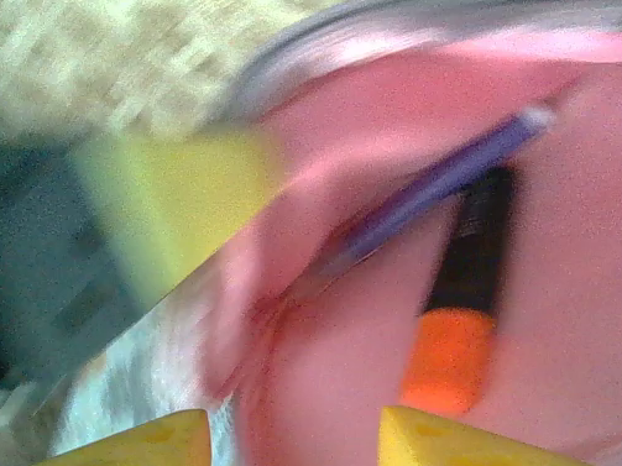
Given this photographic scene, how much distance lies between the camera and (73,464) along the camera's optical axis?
0.069 metres

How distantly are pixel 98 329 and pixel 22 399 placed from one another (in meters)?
0.031

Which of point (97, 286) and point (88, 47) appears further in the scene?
point (88, 47)

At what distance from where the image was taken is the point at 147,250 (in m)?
0.095

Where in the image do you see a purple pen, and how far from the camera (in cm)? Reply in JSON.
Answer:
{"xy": [445, 182], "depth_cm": 21.2}

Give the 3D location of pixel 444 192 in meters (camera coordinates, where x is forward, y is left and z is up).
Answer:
(0.214, -0.058, 0.018)

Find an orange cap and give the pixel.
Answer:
(451, 355)

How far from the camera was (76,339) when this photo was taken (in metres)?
0.098

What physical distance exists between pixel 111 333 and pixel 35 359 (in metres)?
0.019

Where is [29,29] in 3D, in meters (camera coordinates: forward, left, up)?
(0.510, 0.305, 0.221)

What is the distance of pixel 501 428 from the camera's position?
171 mm

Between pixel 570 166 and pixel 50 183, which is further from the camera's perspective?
pixel 570 166

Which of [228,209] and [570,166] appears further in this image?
[570,166]

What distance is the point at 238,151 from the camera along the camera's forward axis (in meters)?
0.113

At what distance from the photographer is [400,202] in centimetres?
21.4

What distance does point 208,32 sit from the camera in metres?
0.496

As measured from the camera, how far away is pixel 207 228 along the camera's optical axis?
0.105 meters

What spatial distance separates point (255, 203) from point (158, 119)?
21.13 inches

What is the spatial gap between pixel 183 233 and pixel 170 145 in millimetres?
18
